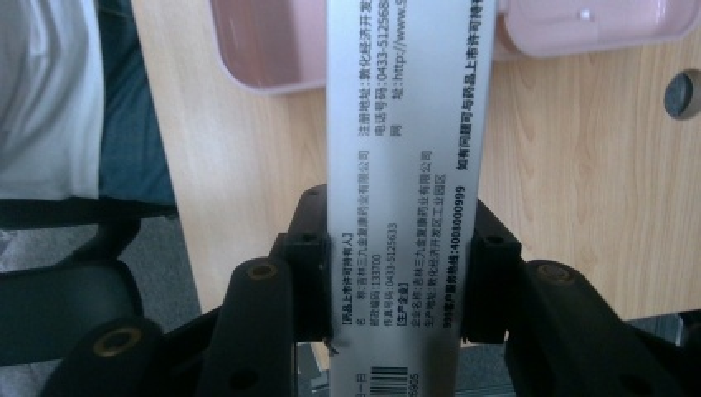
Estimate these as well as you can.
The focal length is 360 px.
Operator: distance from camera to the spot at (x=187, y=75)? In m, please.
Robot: About 0.310 m.
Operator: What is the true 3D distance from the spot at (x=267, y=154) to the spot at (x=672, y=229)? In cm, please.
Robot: Looks like 44.1 cm.
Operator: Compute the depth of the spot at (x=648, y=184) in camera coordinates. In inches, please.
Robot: I'd estimate 14.8 in.
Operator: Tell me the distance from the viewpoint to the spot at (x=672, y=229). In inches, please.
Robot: 15.4 in.
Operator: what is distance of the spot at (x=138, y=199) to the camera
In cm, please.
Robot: 41.0 cm.
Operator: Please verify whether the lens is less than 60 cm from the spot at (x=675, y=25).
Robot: yes
